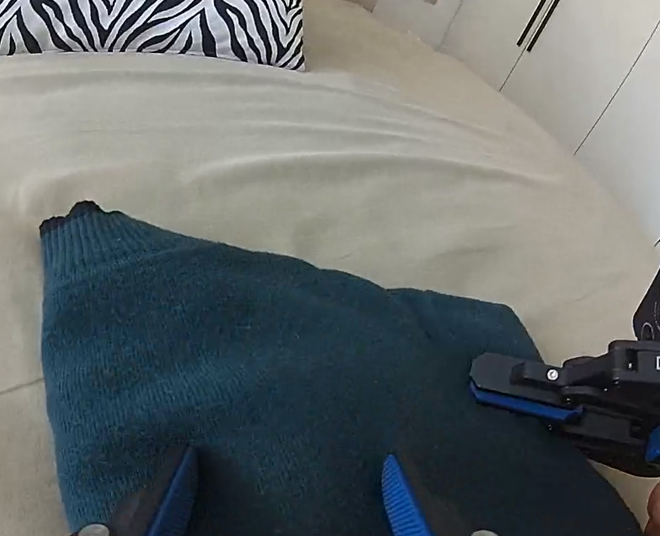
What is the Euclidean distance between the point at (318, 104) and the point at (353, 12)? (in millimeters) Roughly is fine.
1003

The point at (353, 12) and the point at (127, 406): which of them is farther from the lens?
point at (353, 12)

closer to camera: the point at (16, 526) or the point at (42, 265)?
point at (16, 526)

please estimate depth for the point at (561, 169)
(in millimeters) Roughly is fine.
650

